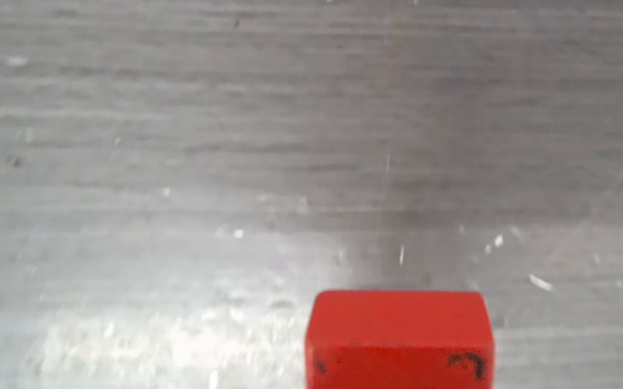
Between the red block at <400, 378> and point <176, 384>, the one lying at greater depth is point <176, 384>.
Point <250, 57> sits 123 mm from the camera.
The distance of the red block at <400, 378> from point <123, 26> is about 98 mm.
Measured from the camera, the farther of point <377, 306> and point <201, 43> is point <201, 43>.
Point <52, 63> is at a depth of 130 mm.
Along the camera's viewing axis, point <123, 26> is 125 mm out.
